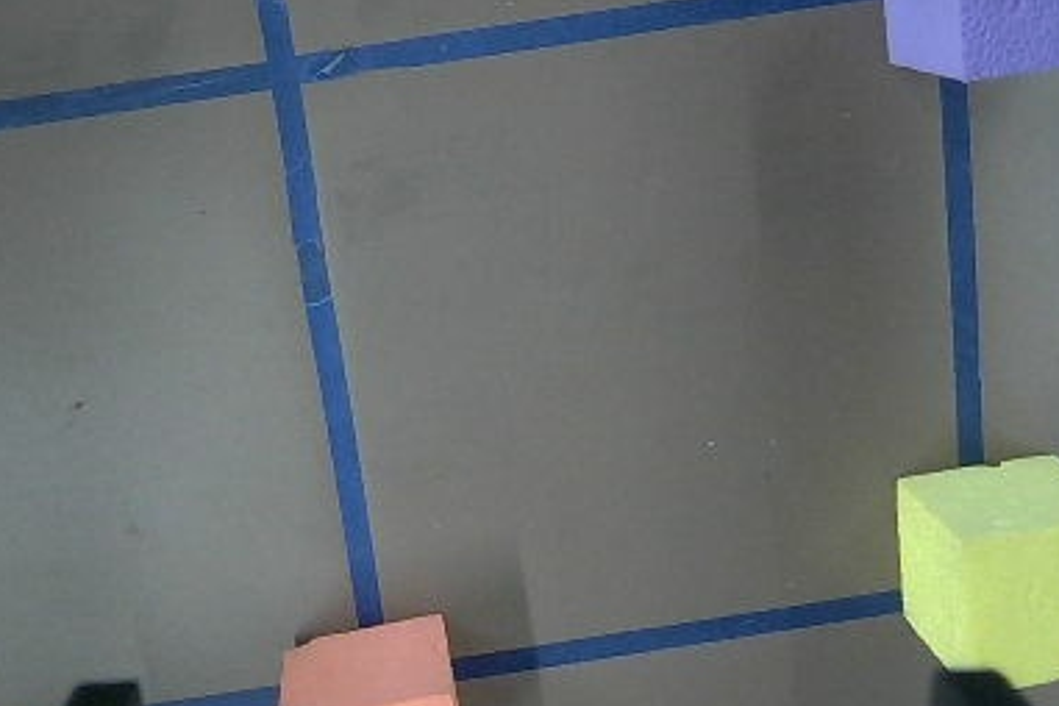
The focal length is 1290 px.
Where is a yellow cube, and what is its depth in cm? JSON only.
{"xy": [1018, 551], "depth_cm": 43.7}
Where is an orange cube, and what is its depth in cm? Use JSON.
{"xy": [368, 704], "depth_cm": 44.1}
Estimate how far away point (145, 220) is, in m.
0.46
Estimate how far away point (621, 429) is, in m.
0.49
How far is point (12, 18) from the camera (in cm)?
44.4
